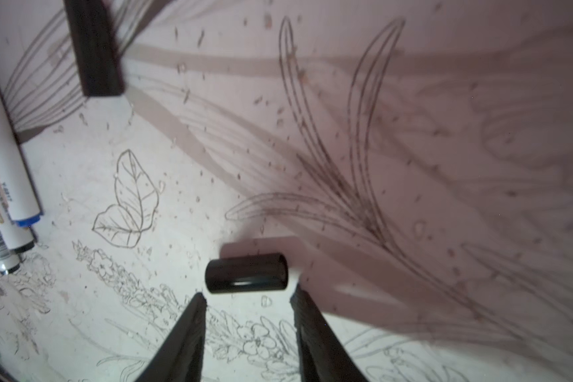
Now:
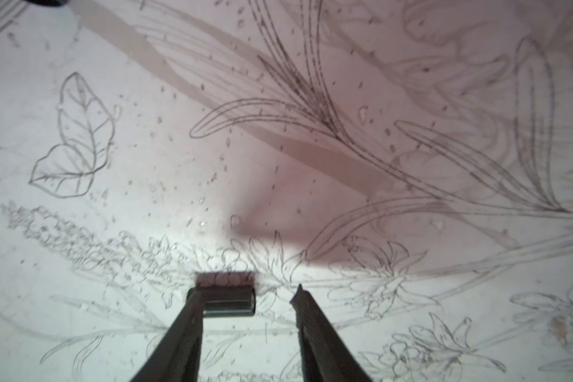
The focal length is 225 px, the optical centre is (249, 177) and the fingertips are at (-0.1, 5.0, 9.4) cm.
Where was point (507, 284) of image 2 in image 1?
out of view
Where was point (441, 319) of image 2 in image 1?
out of view
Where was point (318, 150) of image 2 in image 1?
[360, 255]
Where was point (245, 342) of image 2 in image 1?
out of view
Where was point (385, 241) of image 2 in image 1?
[440, 365]
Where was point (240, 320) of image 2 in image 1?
out of view
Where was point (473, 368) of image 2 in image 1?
out of view
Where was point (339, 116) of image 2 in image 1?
[388, 226]
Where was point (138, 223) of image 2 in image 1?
[175, 281]
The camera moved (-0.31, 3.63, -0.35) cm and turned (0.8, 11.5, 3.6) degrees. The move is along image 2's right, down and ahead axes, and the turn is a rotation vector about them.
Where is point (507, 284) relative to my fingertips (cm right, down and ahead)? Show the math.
In image 1: out of view, so can't triangulate
Depth by eye ≈ 9.7 cm
Right of the camera ≈ 11.2 cm
Down from the camera ≈ 4.3 cm
Offset = (right, down, depth) - fingertips = (11.2, 4.3, 9.7) - (-0.1, 5.0, 9.4) = (11.3, -0.7, 0.3) cm
Between the fingers? no
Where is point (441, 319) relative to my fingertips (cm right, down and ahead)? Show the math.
In image 1: out of view, so can't triangulate
Depth by eye ≈ 10.7 cm
Right of the camera ≈ 9.2 cm
Down from the camera ≈ 6.3 cm
Offset = (right, down, depth) - fingertips = (9.2, 6.3, 10.7) - (-0.1, 5.0, 9.4) = (9.3, 1.3, 1.3) cm
Between the fingers? no
